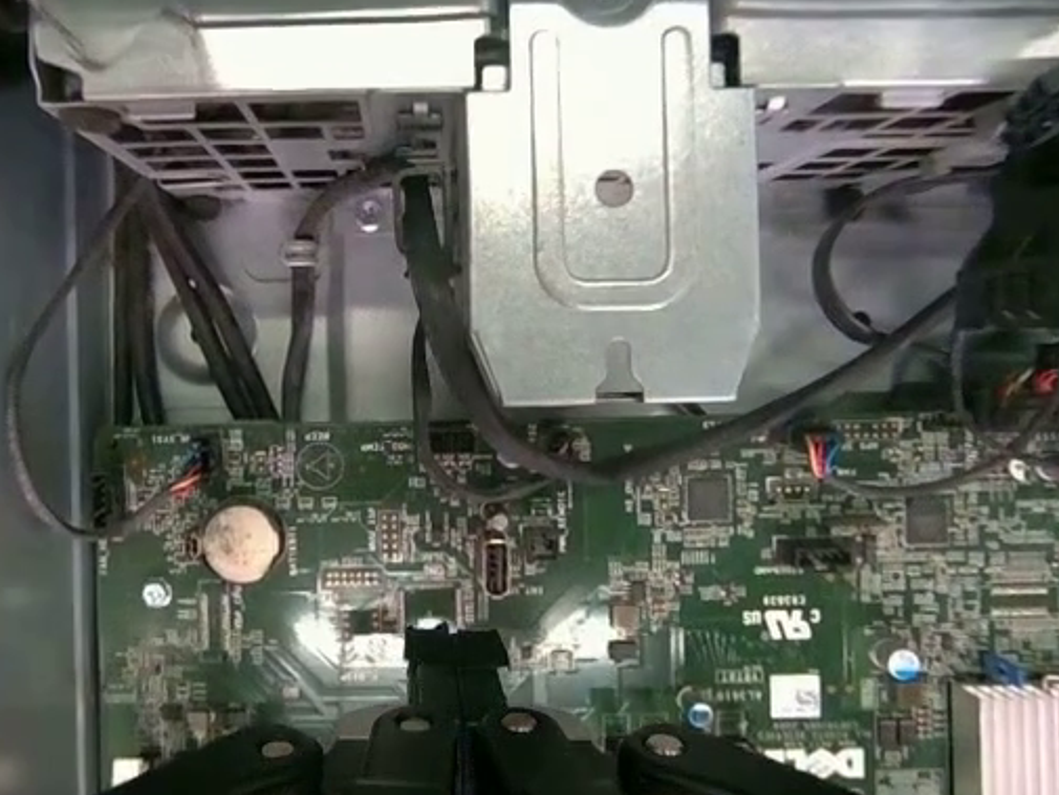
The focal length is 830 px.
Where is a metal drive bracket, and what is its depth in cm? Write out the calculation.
Pixel: (609, 179)
Edges: (468, 143), (753, 136)
Span in pixels = √((753 - 468)² + (143 - 136)²) = 285 px
Actual span ≈ 4.8 cm
Depth = focal length · actual span / span in pixels = 830 · 4.8 / 285 = 14.0 cm
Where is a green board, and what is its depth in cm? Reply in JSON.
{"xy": [726, 596], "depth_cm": 22.1}
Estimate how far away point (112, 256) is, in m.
0.24
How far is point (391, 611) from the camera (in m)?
0.22
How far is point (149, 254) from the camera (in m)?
0.24
